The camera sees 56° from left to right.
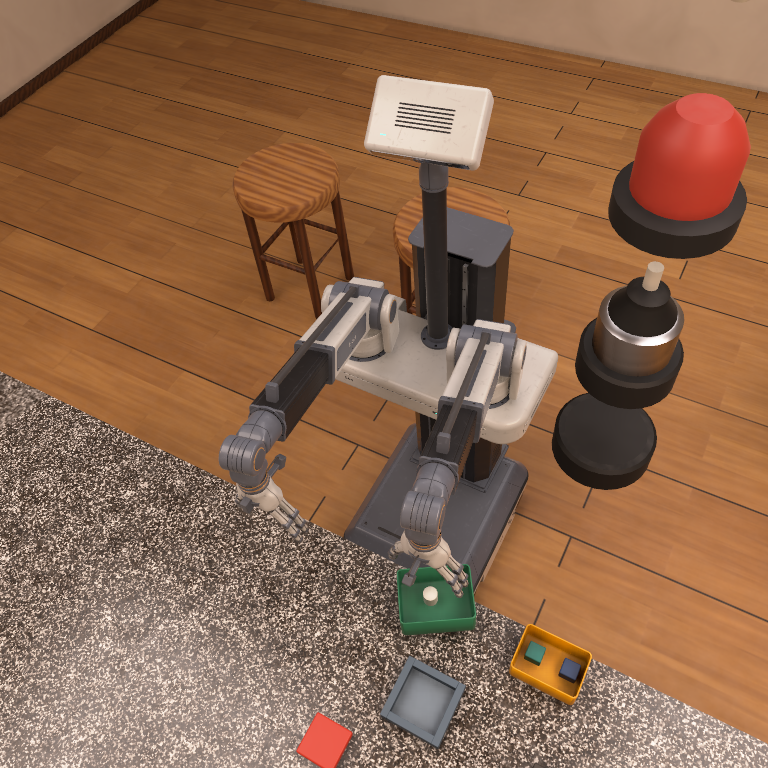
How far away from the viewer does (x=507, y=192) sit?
381.4 centimetres

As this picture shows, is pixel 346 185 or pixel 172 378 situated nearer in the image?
pixel 172 378

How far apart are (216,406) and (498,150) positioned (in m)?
2.137

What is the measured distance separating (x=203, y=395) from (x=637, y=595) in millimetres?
1913

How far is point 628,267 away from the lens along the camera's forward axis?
3.429 metres

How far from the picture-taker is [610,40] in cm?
436.7

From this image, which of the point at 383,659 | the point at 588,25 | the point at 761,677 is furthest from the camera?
the point at 588,25

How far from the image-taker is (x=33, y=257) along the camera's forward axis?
12.466ft

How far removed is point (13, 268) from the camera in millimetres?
3761

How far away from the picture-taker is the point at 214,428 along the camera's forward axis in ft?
10.055

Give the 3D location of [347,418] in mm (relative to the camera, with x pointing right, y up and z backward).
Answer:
(-153, -144, -3043)

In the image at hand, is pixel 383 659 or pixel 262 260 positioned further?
pixel 262 260

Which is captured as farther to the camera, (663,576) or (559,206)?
(559,206)

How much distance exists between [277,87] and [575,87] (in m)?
1.828

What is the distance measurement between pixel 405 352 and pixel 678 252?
702mm

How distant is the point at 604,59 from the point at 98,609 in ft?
13.992

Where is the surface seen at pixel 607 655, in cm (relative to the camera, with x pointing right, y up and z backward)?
(73.7, -89.5, -240.1)

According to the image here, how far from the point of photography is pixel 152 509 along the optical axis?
5.942 ft

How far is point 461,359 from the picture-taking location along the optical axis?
156.4cm

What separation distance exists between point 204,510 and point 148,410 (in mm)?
1480

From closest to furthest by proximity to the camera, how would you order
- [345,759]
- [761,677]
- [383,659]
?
[345,759], [383,659], [761,677]

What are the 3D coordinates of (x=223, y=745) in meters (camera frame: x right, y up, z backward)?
(-0.325, -0.733, -1.476)

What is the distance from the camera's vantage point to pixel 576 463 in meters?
2.144
